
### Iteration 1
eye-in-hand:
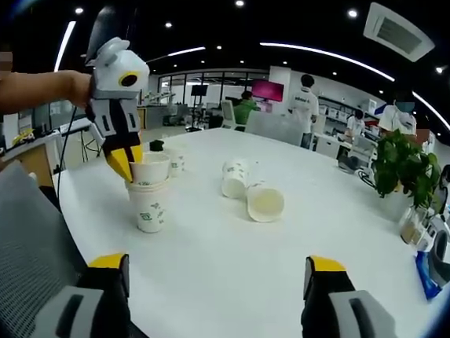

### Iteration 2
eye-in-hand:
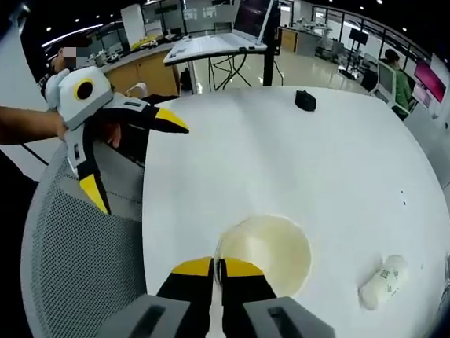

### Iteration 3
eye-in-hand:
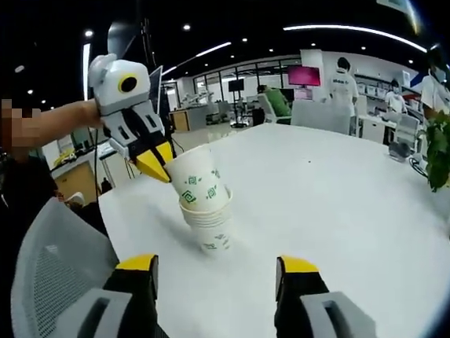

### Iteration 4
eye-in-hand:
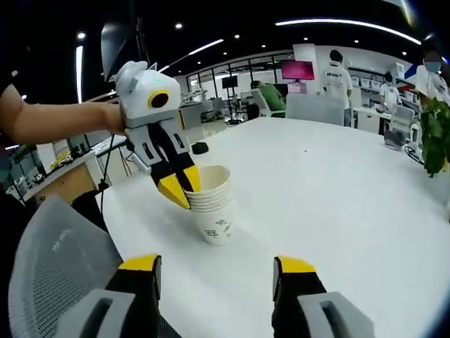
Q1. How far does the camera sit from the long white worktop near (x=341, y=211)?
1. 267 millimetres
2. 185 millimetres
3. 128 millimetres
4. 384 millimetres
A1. 1

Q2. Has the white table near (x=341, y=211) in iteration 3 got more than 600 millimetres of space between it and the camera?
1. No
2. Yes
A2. 1

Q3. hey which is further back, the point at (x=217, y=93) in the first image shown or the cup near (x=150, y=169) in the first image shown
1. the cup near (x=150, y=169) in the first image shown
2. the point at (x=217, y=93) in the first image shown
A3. 2

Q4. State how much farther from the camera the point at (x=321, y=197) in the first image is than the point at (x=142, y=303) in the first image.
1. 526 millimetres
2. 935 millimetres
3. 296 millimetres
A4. 3

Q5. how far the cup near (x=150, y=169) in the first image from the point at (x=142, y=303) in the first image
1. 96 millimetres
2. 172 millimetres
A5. 2

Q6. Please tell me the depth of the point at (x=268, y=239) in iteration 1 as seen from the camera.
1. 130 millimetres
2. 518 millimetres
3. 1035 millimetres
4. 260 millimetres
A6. 4

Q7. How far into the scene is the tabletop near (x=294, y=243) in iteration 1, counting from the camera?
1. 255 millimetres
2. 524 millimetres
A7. 1

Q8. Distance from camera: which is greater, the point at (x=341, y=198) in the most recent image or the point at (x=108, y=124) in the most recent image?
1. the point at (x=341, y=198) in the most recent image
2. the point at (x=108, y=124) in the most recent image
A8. 1

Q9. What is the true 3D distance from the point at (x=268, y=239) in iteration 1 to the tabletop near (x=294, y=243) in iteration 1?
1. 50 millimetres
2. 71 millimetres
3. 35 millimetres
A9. 1

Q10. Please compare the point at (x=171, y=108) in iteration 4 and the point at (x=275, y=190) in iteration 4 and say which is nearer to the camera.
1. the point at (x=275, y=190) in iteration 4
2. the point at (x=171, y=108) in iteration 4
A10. 2

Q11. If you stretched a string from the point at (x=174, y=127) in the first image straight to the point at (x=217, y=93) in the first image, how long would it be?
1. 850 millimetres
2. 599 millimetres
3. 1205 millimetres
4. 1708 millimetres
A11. 4

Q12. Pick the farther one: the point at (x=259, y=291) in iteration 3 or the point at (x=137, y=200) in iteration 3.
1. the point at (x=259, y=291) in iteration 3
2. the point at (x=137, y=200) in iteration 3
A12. 2

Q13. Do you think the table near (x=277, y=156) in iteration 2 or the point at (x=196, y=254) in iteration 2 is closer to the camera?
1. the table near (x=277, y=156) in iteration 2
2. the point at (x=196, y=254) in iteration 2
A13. 2

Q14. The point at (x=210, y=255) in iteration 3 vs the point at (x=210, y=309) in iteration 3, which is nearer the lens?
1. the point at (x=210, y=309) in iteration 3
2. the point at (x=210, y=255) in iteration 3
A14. 1

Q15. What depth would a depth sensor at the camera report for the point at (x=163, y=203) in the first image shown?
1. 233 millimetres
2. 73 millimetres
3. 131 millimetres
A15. 1

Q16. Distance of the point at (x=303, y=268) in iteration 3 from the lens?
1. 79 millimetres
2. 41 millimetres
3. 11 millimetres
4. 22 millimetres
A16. 1

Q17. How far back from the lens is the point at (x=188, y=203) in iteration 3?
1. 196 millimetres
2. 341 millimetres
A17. 1

